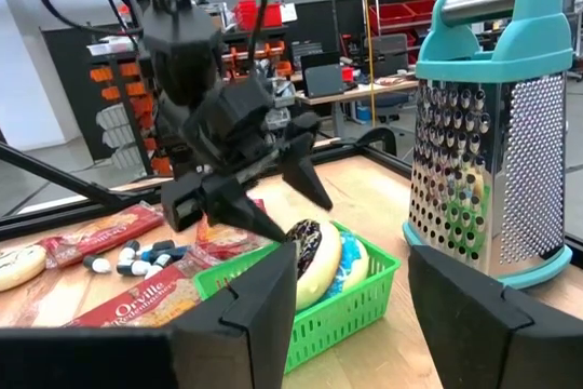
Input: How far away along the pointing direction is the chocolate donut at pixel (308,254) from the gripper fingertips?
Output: Something like 15.0 centimeters.
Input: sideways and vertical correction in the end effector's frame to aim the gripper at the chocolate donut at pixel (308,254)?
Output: You'd move 1.9 centimeters left and 8.6 centimeters down.
